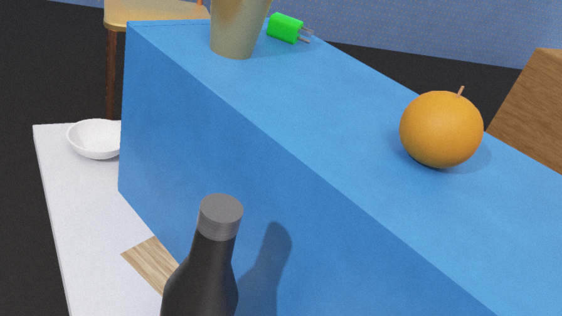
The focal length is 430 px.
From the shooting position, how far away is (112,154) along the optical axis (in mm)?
638

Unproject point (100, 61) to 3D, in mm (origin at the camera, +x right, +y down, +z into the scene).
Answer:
(-962, -517, 2271)

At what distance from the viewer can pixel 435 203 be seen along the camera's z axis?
337mm

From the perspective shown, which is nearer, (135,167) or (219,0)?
(219,0)

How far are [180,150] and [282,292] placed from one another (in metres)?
0.18

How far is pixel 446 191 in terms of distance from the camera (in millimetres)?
356

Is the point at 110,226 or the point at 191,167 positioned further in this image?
the point at 110,226

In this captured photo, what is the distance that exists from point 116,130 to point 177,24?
255 millimetres

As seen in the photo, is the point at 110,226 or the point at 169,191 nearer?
the point at 169,191

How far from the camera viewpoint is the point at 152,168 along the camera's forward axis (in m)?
0.52

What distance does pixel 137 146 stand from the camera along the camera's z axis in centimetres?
53.2

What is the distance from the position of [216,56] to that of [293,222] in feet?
0.70

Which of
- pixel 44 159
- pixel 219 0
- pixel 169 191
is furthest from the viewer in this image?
pixel 44 159

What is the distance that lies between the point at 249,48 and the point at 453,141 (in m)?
0.24

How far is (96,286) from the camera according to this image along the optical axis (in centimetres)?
47.8

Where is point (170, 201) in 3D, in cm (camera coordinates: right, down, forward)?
(-13.1, 5.2, 50.6)

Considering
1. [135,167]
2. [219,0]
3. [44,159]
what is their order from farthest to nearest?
[44,159] > [135,167] > [219,0]

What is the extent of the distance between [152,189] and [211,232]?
27.3 centimetres

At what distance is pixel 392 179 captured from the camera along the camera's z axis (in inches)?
13.76

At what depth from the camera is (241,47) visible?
46.4 centimetres

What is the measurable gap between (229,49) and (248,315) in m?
0.28

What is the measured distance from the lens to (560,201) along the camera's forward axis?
0.39 metres

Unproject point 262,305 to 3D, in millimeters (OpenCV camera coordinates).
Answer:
(-18, 146, 424)
